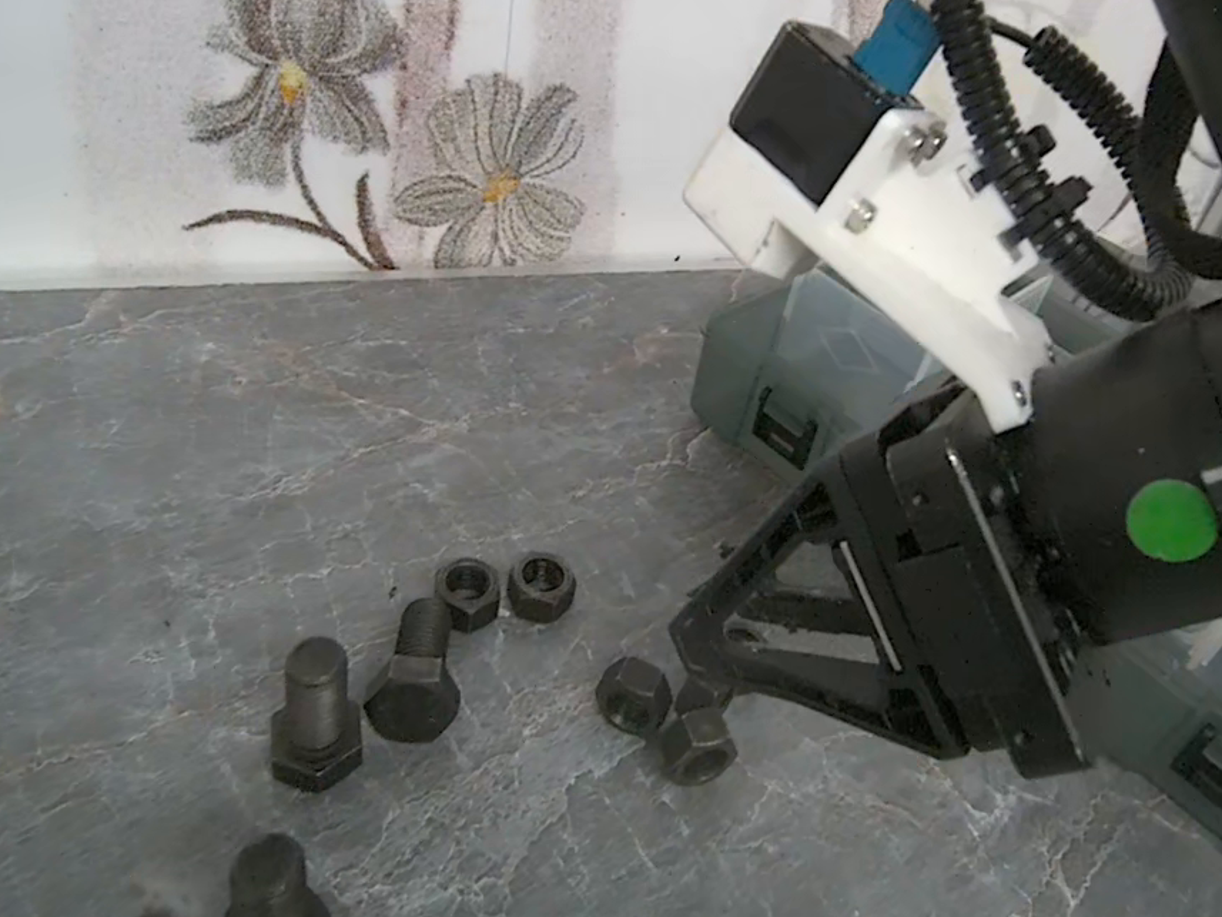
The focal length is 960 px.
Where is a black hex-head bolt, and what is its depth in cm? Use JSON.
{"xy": [419, 700], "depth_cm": 27.5}
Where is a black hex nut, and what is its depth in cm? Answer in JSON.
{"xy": [629, 689], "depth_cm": 29.3}
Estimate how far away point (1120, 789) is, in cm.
33.2
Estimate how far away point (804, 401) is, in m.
0.381
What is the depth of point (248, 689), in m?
0.285
